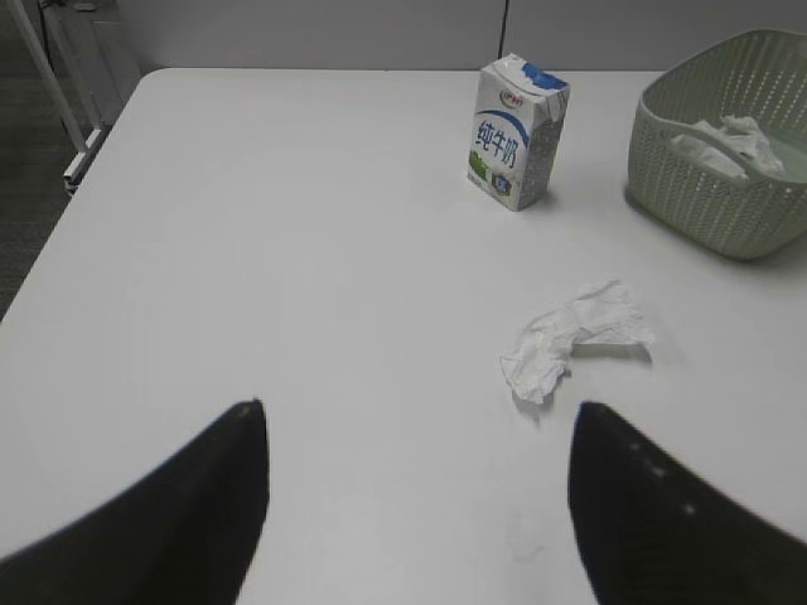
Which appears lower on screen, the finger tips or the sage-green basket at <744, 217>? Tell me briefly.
In the picture, the finger tips appear lower than the sage-green basket at <744, 217>.

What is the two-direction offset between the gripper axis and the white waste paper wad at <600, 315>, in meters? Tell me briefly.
Shift 0.131 m right and 0.099 m down.

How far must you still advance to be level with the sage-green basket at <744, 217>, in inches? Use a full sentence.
Projected onto the approach axis, the distance from the fingertips to the sage-green basket at <744, 217> comes to 13.4 in.

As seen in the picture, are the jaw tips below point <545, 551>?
No.

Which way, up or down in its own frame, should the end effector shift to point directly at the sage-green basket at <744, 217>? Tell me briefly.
It's down in the gripper's frame.

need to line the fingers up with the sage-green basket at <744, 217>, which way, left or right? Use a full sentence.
The side of the gripper that the sage-green basket at <744, 217> is on is the right.

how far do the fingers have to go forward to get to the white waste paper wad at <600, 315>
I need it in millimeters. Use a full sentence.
The along-axis distance from the fingertips to the white waste paper wad at <600, 315> works out to 297 mm.

